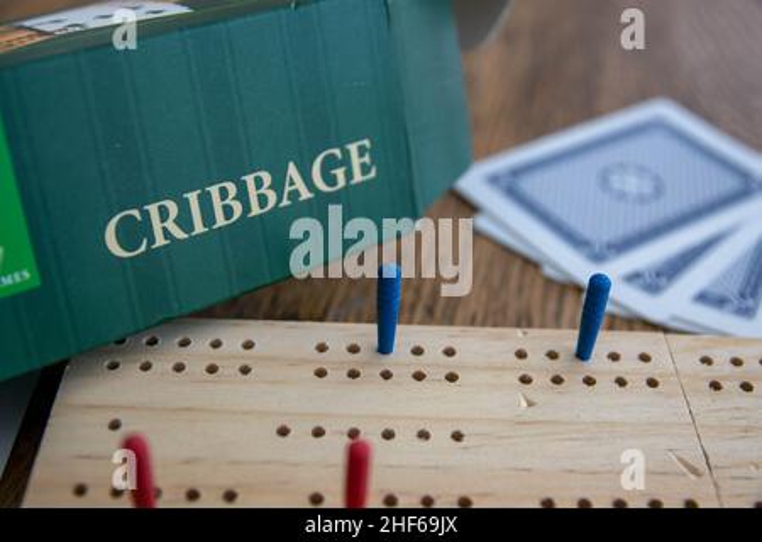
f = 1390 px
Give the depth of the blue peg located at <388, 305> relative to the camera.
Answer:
339 mm
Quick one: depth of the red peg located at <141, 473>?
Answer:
299 mm
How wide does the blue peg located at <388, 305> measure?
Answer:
5 mm
